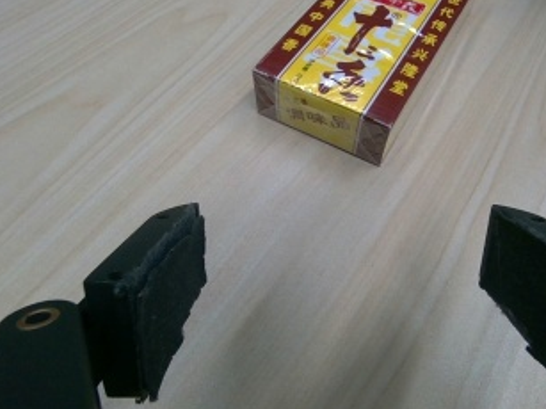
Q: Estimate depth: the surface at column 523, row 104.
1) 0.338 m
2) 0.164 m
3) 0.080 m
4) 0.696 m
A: 2)
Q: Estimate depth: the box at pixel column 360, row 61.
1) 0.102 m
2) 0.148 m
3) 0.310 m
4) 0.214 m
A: 2)
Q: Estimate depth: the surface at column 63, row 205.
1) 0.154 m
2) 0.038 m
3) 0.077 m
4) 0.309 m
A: 1)
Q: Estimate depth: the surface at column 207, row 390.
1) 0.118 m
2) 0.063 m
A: 1)
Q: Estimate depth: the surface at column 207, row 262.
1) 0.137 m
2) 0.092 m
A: 1)
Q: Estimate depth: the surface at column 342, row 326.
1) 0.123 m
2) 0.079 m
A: 1)
